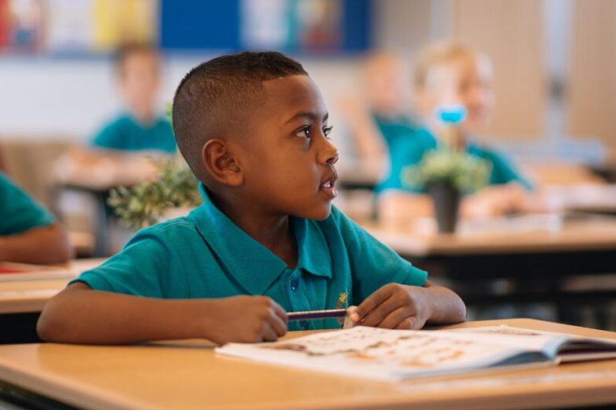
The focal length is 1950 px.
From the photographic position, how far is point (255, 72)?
2.79 m

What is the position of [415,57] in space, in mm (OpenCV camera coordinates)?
(683, -939, 12331)

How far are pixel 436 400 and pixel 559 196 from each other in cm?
692

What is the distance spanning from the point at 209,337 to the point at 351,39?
10.3 m

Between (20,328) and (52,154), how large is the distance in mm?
7343

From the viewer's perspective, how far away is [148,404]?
5.82ft

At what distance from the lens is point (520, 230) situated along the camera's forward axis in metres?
6.00

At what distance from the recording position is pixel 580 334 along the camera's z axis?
260 centimetres

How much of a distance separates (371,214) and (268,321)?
6.34 m

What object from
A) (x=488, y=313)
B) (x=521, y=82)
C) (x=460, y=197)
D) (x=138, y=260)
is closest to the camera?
(x=138, y=260)

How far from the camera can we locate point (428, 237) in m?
5.52

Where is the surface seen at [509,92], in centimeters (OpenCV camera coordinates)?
(134, -75, 1292)

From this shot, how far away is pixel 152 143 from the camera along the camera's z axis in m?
10.4

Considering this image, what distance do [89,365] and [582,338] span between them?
22.2 inches

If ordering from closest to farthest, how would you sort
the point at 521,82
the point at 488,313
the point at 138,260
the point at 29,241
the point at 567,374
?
the point at 567,374
the point at 138,260
the point at 29,241
the point at 488,313
the point at 521,82

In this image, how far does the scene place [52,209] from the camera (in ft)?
32.7

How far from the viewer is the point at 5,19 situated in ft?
35.1

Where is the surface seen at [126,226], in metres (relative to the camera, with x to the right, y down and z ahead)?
(-0.38, 0.04, 4.05)

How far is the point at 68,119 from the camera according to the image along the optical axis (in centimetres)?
1117

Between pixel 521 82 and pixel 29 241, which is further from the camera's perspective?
pixel 521 82

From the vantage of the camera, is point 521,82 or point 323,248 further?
point 521,82

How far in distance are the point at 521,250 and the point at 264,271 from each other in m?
2.86

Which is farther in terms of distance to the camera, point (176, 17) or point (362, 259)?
point (176, 17)
